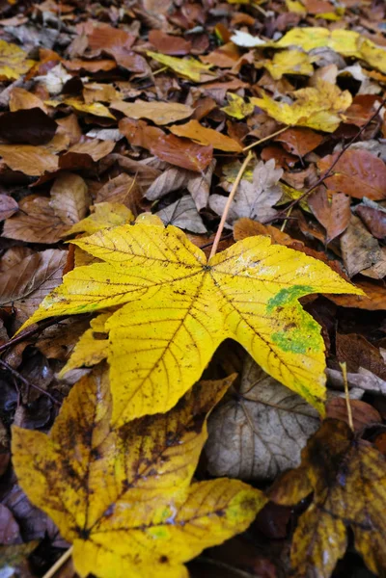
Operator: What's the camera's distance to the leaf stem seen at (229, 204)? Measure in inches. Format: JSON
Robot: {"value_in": 9.6}
